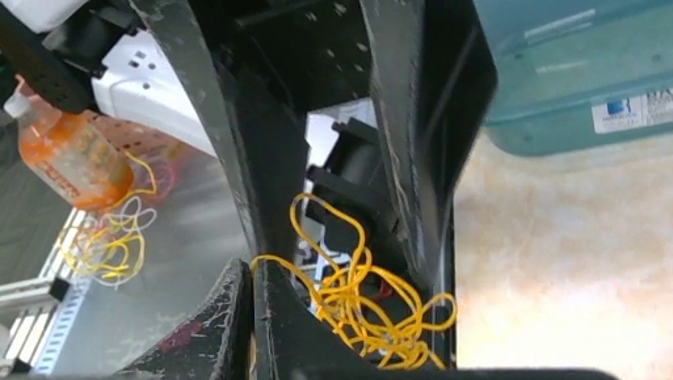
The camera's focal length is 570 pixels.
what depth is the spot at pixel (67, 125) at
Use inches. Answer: about 28.4 in
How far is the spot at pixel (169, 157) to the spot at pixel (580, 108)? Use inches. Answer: about 21.7 in
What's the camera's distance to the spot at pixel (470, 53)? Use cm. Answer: about 18.1 cm
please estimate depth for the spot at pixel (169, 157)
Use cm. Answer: about 80.7 cm
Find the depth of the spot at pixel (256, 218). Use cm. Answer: about 17.4 cm
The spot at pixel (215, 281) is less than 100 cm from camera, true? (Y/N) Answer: Y
